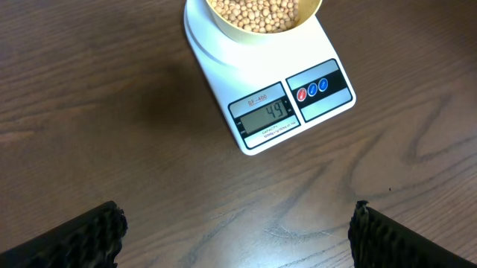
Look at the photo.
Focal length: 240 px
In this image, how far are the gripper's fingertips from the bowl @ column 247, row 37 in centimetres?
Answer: Around 18.0 centimetres to the bowl.
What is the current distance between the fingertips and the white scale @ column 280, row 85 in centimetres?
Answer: That's about 20.4 centimetres.
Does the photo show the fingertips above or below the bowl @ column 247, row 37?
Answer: In the photo, the fingertips are below the bowl @ column 247, row 37.
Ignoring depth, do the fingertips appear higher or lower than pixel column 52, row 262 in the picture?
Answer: In the picture, the fingertips appear higher than pixel column 52, row 262.
